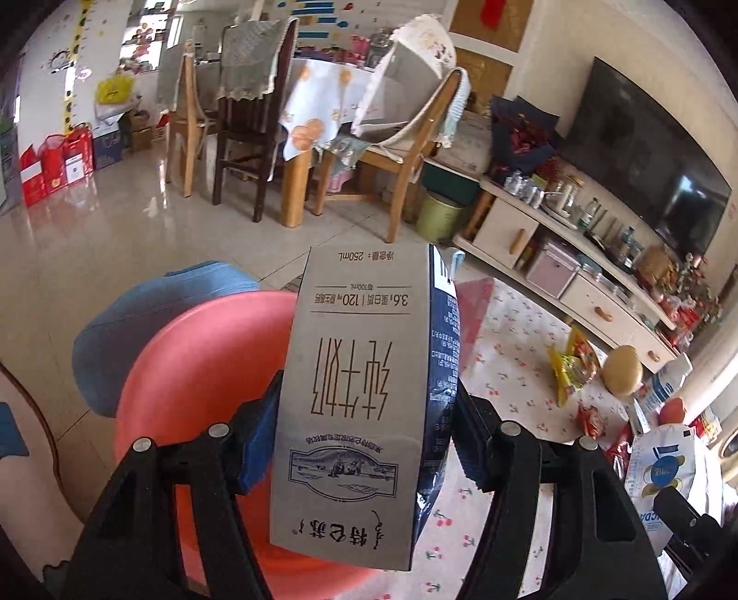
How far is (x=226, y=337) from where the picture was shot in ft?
0.730

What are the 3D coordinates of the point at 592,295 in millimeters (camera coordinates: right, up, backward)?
(1151, 30, -1087)

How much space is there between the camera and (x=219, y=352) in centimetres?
22.2

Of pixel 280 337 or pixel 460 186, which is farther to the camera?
pixel 460 186

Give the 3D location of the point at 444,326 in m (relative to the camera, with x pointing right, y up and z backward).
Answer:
(0.030, -0.009, -0.103)

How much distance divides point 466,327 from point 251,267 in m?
0.882

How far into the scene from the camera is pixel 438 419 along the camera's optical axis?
8.9cm

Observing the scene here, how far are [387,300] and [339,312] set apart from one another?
0.019 metres

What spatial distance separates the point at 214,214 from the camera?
1.223 metres

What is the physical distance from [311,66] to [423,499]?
1176mm

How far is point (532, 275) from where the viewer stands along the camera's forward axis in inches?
47.49

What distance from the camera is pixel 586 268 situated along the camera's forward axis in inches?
42.89

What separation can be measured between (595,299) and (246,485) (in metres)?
1.583

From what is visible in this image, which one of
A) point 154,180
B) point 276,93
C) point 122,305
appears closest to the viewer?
point 122,305

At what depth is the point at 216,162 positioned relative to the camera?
114.8 centimetres

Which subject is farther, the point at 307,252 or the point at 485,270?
the point at 485,270

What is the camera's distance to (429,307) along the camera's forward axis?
10.4 cm

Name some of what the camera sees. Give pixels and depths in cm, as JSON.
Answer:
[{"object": "blue stool", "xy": [151, 323], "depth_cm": 22.9}, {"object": "green bin", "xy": [439, 214], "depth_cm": 138.5}, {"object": "TV cabinet", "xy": [553, 259], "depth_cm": 111.2}, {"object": "pink bin", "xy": [193, 398], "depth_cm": 19.7}]
